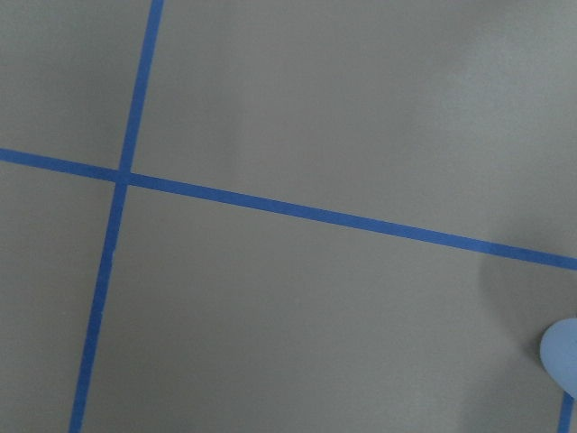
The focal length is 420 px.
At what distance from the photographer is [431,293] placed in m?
0.352

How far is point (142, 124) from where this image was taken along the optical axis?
1.149 feet

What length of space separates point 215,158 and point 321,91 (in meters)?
0.105

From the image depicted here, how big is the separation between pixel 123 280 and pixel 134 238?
36mm

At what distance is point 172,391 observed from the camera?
0.344m

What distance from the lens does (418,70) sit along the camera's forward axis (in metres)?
0.357

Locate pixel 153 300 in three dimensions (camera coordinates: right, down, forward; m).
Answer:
(-0.111, 0.067, 0.346)

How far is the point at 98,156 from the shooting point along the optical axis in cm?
34.9

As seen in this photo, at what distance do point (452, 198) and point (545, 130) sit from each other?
0.332 feet

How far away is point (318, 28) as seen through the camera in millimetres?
357

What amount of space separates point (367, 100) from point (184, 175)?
0.166m

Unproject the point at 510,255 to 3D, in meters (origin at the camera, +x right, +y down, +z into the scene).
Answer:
(0.187, 0.031, 0.354)

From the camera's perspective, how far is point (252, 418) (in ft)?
1.130

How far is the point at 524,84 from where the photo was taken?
14.16 inches

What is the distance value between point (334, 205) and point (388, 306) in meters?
0.096

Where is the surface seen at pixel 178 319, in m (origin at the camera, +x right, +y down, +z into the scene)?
(-0.091, 0.083, 0.346)

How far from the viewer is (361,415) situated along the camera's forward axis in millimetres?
347

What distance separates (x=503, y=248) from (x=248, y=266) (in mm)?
215
